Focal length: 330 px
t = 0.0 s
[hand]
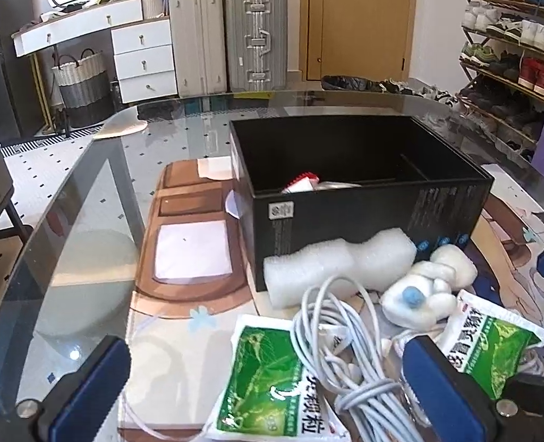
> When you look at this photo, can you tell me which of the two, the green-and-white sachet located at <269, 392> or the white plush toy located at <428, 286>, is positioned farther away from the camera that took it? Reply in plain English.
The farther one is the white plush toy.
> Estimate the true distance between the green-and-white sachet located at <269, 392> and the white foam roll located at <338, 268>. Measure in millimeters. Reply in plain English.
That's roughly 79 mm.
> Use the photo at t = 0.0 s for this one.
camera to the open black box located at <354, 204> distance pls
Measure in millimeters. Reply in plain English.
Estimated at 179 mm.
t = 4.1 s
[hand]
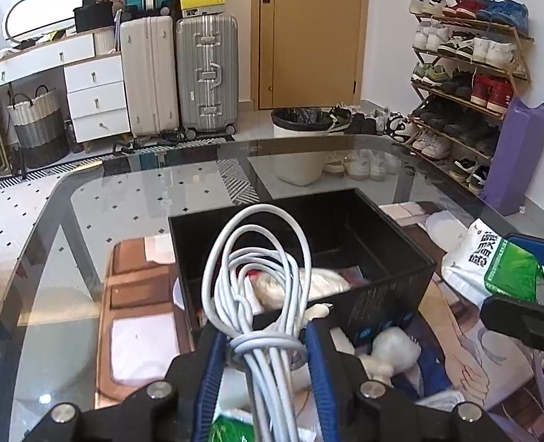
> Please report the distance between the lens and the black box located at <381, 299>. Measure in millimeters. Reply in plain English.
208 mm from the camera.
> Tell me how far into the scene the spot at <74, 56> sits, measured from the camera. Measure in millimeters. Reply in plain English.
About 1370 mm from the camera.
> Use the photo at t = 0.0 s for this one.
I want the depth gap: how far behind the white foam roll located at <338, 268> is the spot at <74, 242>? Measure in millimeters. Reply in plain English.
Something like 73 mm.
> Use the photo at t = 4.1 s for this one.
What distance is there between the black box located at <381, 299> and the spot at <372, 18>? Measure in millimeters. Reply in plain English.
Around 2636 mm.
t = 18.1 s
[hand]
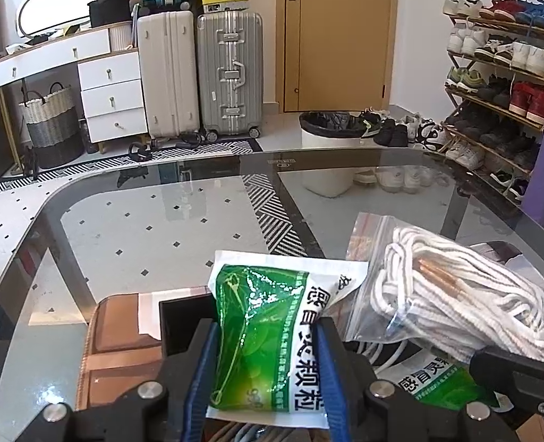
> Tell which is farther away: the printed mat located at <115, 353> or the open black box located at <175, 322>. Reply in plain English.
The printed mat is the farther one.
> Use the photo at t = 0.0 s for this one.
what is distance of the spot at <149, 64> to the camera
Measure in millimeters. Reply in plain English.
Depth: 1624 mm.
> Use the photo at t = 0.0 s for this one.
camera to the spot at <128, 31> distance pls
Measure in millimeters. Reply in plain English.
Maybe 1480 mm.
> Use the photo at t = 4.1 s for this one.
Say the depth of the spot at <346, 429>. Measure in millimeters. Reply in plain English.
Its depth is about 66 mm.
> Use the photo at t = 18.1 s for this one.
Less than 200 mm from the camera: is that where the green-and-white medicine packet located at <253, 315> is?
yes
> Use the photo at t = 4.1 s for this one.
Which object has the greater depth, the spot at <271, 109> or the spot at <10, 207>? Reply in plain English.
The spot at <271, 109>, I'd say.
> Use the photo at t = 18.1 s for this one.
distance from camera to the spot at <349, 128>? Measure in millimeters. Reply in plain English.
Maybe 1248 mm.
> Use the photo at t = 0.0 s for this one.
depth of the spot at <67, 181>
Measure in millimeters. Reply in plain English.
The depth is 342 mm.
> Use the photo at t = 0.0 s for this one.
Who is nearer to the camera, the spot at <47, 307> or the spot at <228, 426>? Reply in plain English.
The spot at <228, 426>, by the look of it.
